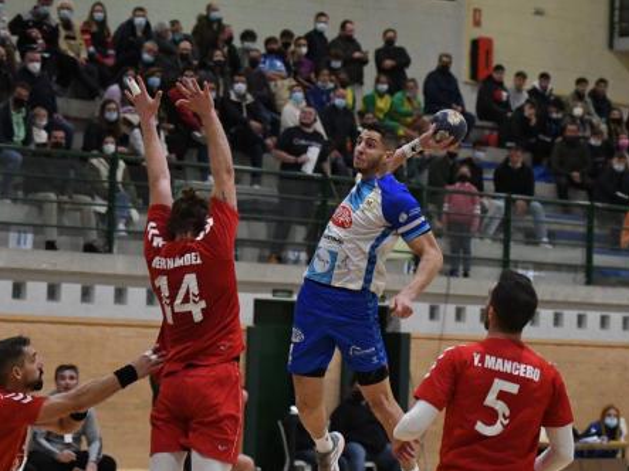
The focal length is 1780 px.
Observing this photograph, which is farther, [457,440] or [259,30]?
[259,30]

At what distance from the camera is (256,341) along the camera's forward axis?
2244cm

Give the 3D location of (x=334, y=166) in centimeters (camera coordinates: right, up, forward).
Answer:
(28, 96, 2472)

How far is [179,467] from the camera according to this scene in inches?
375

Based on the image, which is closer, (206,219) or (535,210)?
(206,219)

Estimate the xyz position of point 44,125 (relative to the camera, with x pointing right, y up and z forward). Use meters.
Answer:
(-3.40, 1.39, 22.44)

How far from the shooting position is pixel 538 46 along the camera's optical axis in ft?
115

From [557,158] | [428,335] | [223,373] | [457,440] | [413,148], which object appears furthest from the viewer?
[557,158]

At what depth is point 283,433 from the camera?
22.0 metres

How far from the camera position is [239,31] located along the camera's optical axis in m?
31.4

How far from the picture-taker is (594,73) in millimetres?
35538

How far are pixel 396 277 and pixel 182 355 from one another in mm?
13683

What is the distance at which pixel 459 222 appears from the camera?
23.8 metres

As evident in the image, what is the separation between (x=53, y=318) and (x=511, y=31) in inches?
639

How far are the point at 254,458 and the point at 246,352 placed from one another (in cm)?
134

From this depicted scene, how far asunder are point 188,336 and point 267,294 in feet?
42.3

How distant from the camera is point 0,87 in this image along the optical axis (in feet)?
76.1

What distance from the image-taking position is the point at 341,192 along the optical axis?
22480 millimetres

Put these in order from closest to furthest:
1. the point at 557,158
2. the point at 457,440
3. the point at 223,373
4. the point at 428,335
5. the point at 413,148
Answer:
the point at 457,440
the point at 223,373
the point at 413,148
the point at 428,335
the point at 557,158

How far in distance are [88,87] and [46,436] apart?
8398mm

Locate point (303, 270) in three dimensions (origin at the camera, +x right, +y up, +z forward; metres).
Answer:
(-0.14, -0.44, 22.31)

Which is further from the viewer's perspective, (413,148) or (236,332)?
(413,148)

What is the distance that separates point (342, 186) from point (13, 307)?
14.8 feet
